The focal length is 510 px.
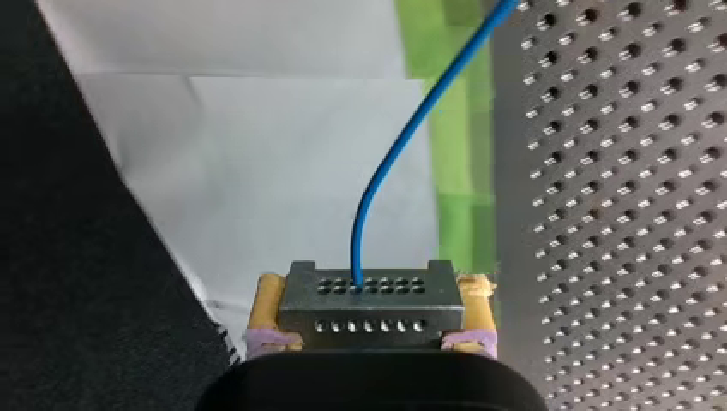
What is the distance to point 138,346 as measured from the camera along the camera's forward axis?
19.92 inches

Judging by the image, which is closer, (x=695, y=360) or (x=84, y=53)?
(x=695, y=360)

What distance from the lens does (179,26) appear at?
362 mm

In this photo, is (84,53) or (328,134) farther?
(84,53)

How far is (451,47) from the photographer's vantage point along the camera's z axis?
294 mm

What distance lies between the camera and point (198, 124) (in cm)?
40.5

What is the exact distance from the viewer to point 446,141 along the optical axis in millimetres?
326

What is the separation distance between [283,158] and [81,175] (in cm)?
20.1

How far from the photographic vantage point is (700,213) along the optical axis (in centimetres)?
28.9

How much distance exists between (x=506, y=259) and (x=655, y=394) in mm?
145

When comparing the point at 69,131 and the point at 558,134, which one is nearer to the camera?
the point at 558,134

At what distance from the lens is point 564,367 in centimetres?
38.9

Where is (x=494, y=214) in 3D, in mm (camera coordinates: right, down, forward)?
(85, -3, 341)

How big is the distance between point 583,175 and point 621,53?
0.232 ft

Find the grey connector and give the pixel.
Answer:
[369,297]

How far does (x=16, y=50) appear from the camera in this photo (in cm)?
40.6

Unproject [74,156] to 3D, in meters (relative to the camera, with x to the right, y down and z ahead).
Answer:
(-0.254, -0.055, 0.452)

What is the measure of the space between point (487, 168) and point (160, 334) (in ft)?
1.247
